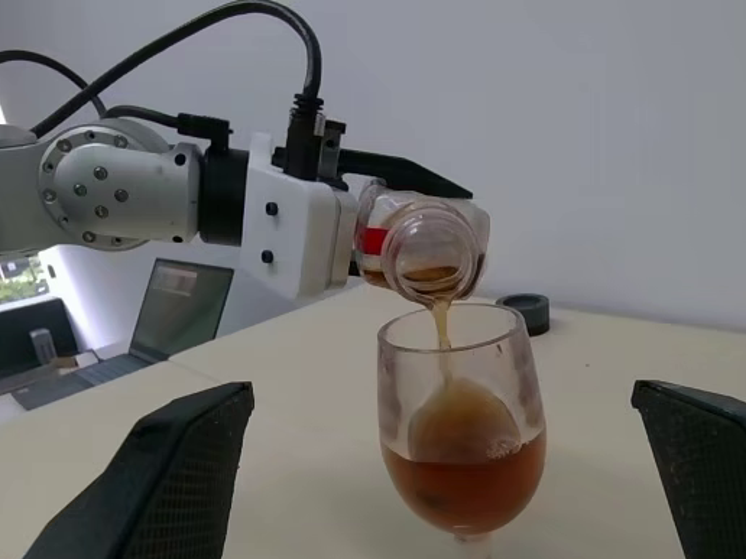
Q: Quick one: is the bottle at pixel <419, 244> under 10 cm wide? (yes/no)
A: Yes.
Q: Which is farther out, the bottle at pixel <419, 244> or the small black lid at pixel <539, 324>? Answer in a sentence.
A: The small black lid is deeper.
